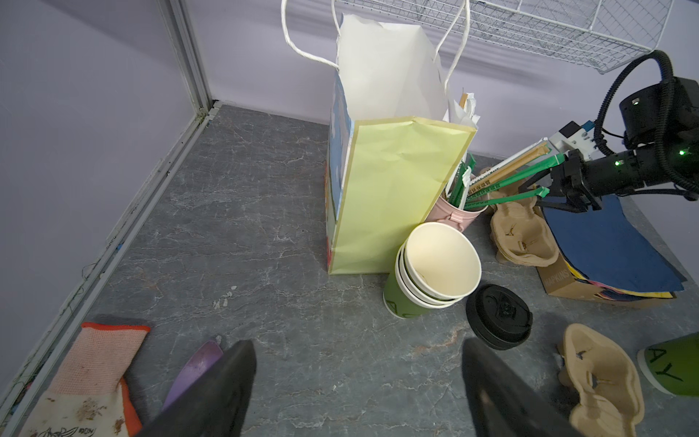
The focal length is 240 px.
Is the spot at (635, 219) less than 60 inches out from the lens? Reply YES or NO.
YES
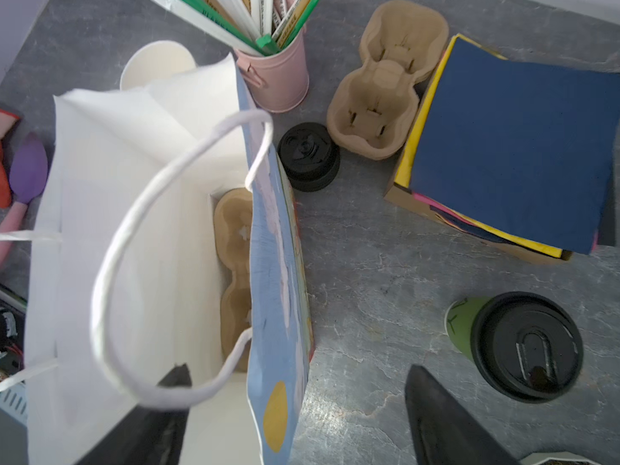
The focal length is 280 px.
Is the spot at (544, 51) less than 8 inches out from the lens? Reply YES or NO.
NO
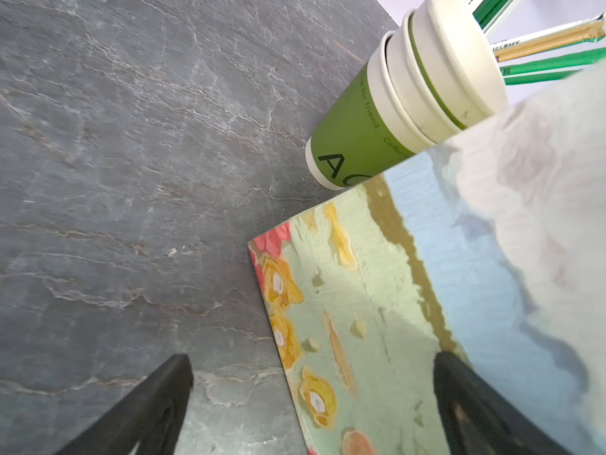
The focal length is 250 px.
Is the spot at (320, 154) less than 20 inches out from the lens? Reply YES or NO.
YES
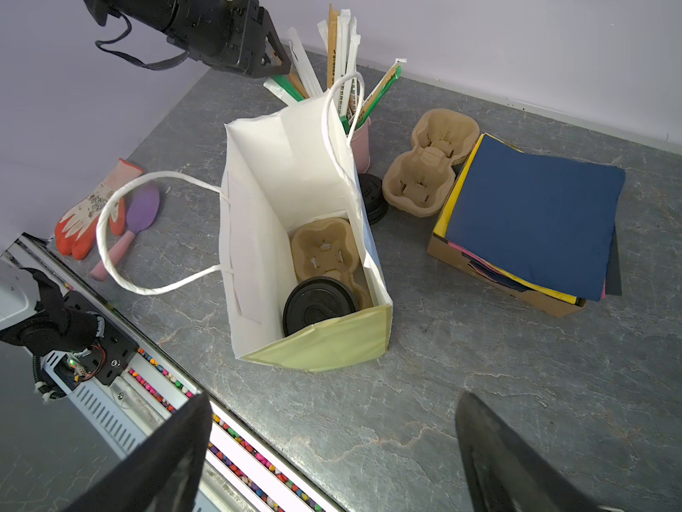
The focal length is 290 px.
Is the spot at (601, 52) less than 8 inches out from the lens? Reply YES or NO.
NO
